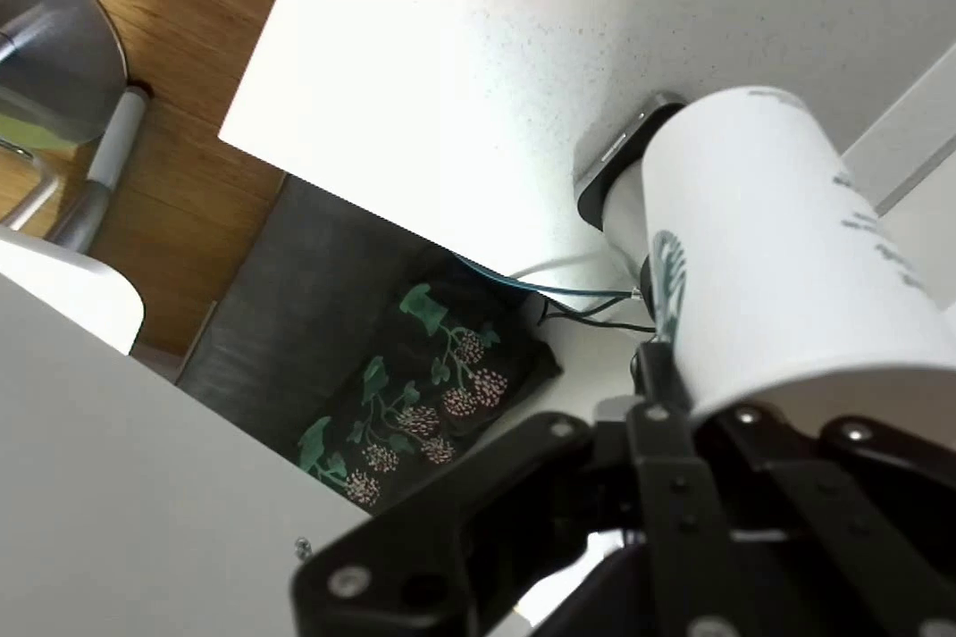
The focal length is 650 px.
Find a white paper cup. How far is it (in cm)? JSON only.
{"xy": [800, 324], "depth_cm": 13.0}
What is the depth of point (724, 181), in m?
0.163
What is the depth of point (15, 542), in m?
0.178
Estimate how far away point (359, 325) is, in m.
1.382
